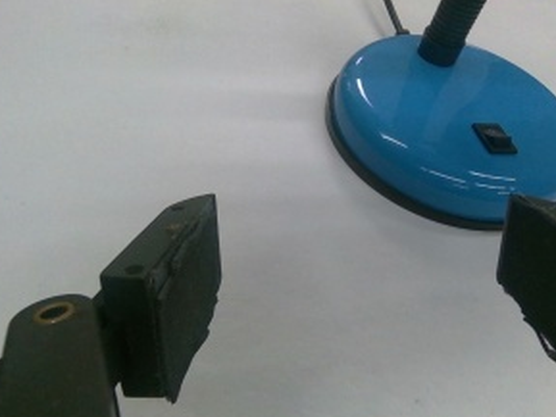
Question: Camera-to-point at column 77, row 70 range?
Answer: 9 inches

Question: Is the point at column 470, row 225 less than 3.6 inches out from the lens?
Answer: no

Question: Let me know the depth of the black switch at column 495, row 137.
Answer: 7 inches

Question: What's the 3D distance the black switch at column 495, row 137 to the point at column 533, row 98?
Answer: 2 inches

